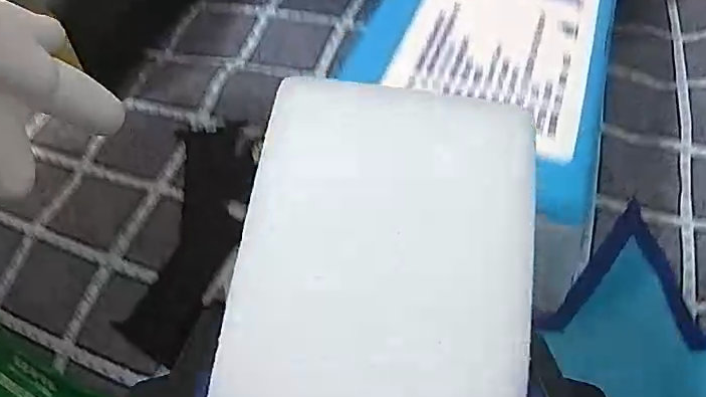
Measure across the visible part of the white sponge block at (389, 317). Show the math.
Physical span ≈ 5.1 cm
Edge pixels: (228, 294), (529, 337)
Apparent span = √((529 − 228)² + (337 − 294)²) = 304 px
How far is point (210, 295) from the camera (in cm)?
20.5
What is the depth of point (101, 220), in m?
0.237
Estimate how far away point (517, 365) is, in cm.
9.5
